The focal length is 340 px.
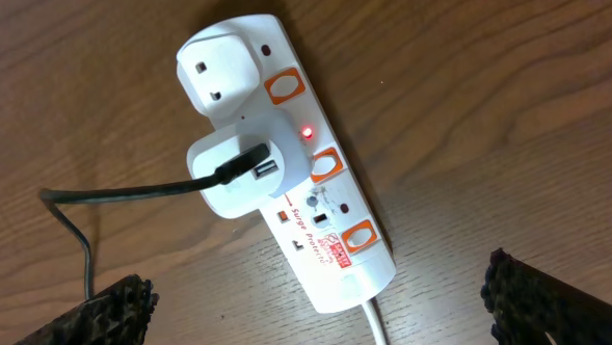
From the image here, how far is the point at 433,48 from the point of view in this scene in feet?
0.69

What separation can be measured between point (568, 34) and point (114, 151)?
1.033 ft

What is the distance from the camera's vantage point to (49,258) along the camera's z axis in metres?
0.29

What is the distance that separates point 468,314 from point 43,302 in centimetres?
37.4

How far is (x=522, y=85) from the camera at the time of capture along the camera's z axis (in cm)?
20.9

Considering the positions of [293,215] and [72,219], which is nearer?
[293,215]

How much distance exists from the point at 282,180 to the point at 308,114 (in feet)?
0.16

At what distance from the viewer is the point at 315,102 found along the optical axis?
20.7cm

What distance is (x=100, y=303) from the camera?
76 millimetres

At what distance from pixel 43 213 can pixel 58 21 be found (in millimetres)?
158

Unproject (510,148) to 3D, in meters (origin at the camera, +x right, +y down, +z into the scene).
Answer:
(0.134, -0.016, 0.220)

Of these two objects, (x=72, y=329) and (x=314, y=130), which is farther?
(x=314, y=130)

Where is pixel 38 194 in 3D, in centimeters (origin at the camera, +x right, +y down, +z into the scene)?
(-22.3, 1.9, 27.7)

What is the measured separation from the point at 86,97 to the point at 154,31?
0.07 metres

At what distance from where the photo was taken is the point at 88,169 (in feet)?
0.87

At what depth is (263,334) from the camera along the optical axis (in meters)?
0.29

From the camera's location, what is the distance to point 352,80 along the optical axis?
22.0 cm

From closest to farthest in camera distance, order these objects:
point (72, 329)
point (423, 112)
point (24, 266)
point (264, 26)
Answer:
point (72, 329), point (264, 26), point (423, 112), point (24, 266)

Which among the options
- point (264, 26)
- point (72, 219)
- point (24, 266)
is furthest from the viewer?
point (24, 266)

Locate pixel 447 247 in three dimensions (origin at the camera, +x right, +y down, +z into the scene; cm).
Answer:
(10.2, 5.5, 24.5)

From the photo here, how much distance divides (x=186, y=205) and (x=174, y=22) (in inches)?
5.20

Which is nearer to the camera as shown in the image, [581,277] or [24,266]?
[581,277]

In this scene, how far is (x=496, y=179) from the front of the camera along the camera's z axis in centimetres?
22.7
